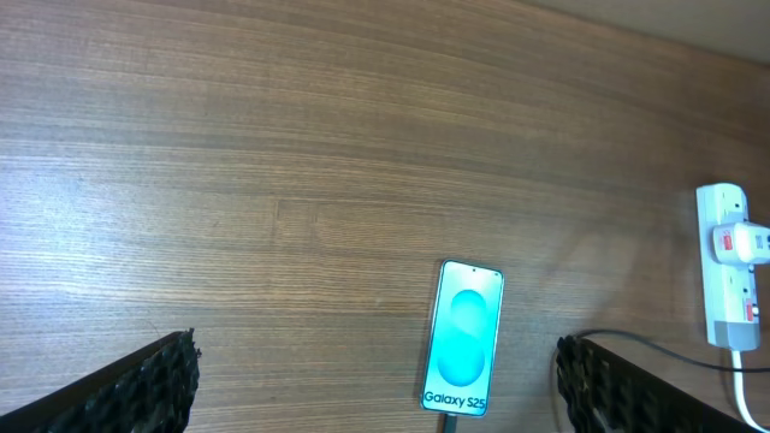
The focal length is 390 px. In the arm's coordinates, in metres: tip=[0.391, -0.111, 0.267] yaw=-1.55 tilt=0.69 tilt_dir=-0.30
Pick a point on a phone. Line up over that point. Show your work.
Phone: at (469, 296)
Spot straight below the gripper: (306, 309)
Error right in the image ≈ 0.163 m
Error up in the image ≈ 0.014 m
Image right, in the arm's axes = (cos(yaw), sin(yaw)) = (cos(-1.55), sin(-1.55)) = (0.021, -1.000)
Image up, in the arm's axes = (-sin(yaw), cos(yaw)) = (1.000, 0.021)
Move = error right × image right + error up × image up = 0.163 × (0.021, -1.000) + 0.014 × (1.000, 0.021) = (0.017, -0.163) m
New position = tip + move = (0.391, -0.111) + (0.017, -0.163) = (0.408, -0.274) m
Length of the move = √(0.017² + (-0.163)²) = 0.164 m
Already lined up (within 0.02 m)? 0.164 ≥ 0.02, so no
